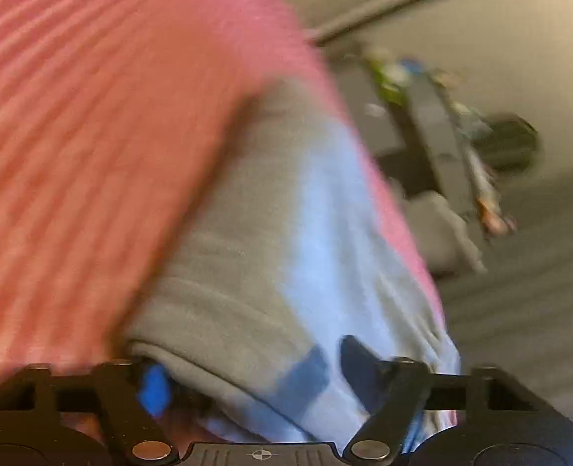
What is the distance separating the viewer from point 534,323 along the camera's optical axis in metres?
1.472

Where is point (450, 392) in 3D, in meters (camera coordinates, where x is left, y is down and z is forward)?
(-0.043, 0.041, 0.084)

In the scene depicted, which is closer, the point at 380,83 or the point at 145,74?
the point at 145,74

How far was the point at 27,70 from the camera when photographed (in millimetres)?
105

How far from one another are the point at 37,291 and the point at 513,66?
6.839 ft

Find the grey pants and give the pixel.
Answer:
[284, 243]

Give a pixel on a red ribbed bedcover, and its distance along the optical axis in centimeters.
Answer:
(36,123), 10.6 centimeters

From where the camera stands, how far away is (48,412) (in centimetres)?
6.2

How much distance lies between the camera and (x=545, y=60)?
1.445 metres

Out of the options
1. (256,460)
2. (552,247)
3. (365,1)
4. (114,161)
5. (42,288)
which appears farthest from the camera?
(552,247)

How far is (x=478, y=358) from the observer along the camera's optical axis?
1.535 metres

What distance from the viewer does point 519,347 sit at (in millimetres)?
1444

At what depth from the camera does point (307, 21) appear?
150.7 cm

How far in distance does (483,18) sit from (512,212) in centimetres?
114.1

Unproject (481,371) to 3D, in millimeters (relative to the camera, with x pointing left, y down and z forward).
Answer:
(-53, 36, 86)

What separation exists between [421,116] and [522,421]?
161.9 cm

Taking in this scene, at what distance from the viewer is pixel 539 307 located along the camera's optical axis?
1.503 metres

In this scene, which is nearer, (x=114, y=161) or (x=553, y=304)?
(x=114, y=161)

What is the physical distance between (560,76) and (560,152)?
0.506 m
